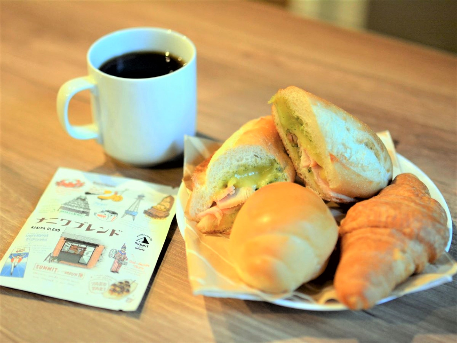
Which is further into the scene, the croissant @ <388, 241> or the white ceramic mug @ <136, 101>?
white ceramic mug

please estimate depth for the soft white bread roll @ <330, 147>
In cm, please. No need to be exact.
47

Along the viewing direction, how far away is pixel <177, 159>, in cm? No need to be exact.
57

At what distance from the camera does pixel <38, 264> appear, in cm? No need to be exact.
46

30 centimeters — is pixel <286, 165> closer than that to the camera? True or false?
False.

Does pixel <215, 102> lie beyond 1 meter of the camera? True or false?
False.

